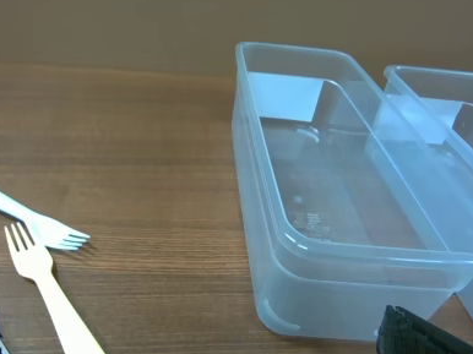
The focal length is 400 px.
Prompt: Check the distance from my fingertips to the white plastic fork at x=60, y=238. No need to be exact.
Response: 25 centimeters.

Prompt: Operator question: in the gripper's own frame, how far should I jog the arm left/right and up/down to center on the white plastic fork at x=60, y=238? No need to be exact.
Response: Left by 10 centimeters, down by 11 centimeters.

